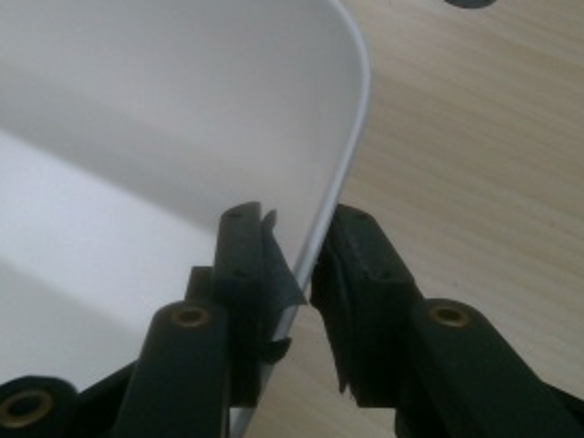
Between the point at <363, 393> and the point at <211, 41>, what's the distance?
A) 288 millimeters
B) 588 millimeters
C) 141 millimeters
C
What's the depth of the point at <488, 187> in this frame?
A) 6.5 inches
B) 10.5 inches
B
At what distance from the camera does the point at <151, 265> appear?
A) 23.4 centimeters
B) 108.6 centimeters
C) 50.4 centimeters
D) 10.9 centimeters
A
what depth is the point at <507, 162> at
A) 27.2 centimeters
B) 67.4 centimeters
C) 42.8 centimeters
A
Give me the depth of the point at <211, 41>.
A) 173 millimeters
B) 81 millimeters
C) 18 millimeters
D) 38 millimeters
A
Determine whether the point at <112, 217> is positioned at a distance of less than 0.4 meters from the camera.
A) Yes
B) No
A
